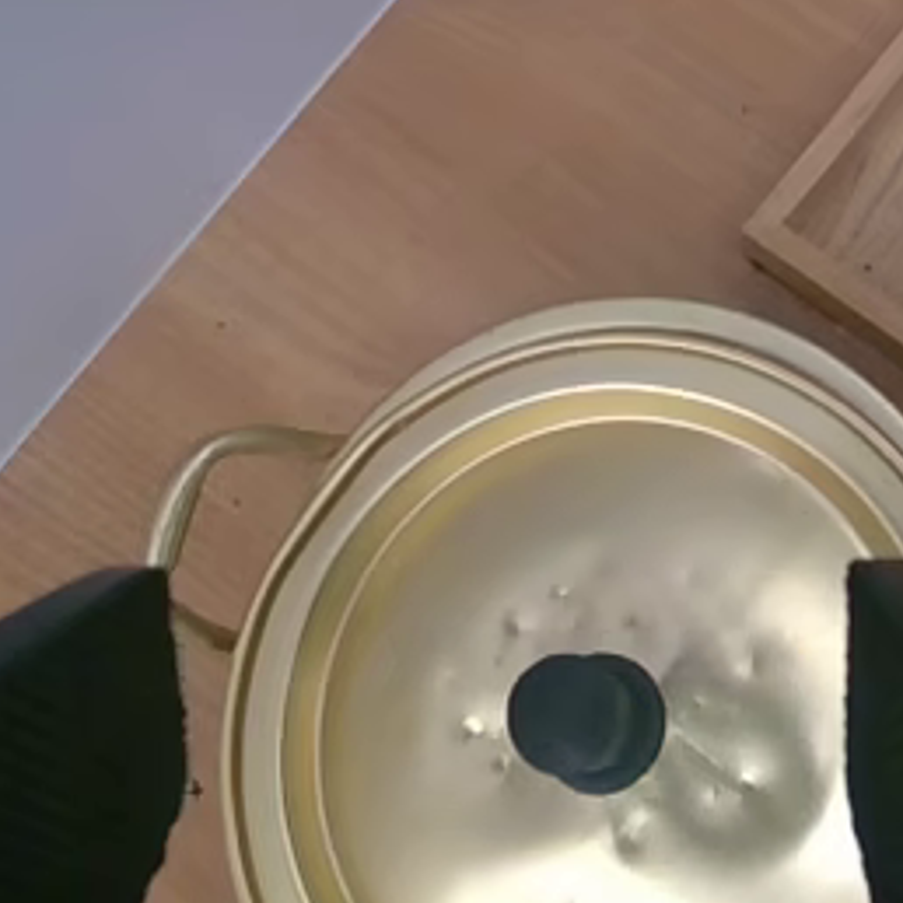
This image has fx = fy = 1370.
How much jaw opening does the black knob require? Give it in centimetres. Answer in JSON.
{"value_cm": 3.2}
Looking at this photo, what's the depth of the black knob? Give it in centimetres. Answer in JSON.
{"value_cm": 26.4}
